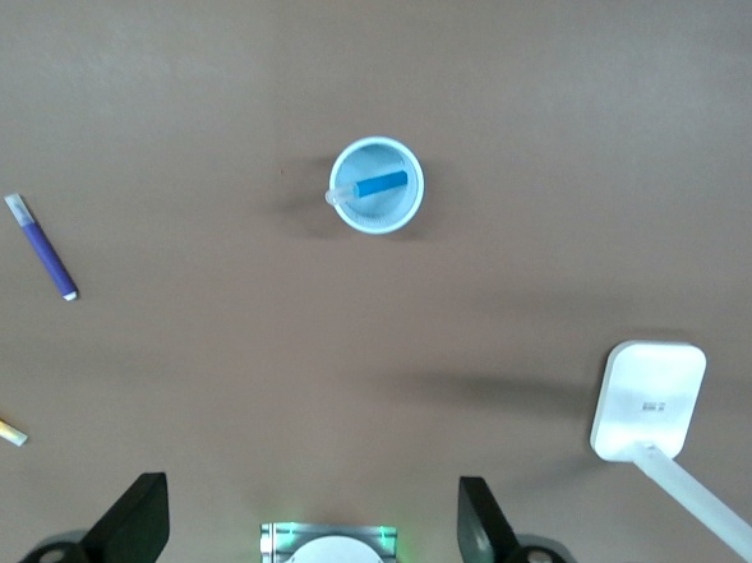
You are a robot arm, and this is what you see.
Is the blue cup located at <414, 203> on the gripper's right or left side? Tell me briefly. That's right.
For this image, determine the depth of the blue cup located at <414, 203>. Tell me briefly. I'd estimate 48.1 centimeters.
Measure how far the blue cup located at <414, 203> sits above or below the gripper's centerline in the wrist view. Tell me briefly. About 12.4 centimeters up.
